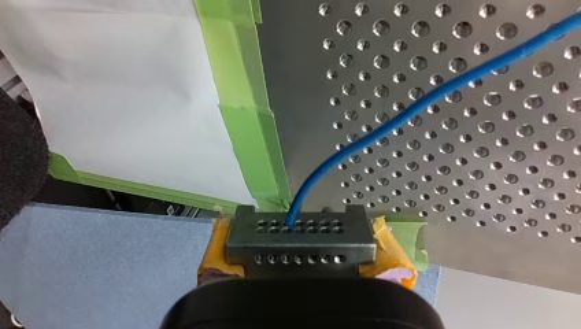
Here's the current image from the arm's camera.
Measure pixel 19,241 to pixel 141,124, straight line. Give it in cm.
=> 29.2
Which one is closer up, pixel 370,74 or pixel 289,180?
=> pixel 370,74
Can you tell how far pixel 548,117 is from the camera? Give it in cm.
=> 22.9
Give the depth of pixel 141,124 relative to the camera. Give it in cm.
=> 37.0
